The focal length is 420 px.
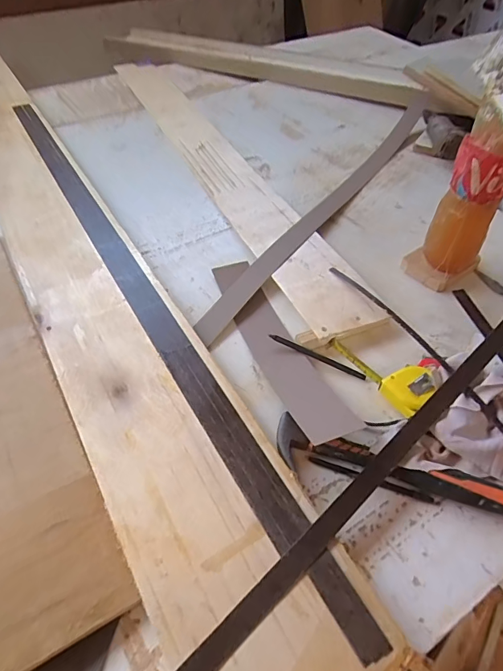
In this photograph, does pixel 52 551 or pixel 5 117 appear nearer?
pixel 52 551

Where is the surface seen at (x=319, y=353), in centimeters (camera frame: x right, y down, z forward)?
(9.3, 2.4, 58.3)

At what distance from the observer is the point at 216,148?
0.949 m

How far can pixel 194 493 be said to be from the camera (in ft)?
1.417

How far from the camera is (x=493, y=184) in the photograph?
0.554m

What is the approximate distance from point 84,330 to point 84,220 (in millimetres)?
261

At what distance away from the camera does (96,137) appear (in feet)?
3.275

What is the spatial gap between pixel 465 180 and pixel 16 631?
69.9cm

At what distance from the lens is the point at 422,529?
0.436 meters

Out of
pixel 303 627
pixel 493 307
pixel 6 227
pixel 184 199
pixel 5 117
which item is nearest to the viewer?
pixel 303 627

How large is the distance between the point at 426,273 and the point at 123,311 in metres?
0.468

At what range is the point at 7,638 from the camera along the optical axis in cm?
34.9

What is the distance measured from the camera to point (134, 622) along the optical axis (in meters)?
0.381

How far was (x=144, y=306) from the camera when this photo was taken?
0.601 meters

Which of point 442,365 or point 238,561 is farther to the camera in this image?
point 442,365

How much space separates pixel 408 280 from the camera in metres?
0.674

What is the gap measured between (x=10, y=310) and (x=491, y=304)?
70.7 cm

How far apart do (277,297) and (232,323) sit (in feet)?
0.270

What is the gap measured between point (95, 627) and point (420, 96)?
44.62 inches

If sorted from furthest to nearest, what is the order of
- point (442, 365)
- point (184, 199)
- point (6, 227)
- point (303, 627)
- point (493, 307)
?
point (184, 199), point (6, 227), point (493, 307), point (442, 365), point (303, 627)

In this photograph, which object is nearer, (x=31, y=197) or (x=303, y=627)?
(x=303, y=627)

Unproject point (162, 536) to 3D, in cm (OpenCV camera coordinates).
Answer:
(-8.5, 19.2, 40.5)

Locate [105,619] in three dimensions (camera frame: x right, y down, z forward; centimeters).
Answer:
(-12.8, 24.8, 37.0)
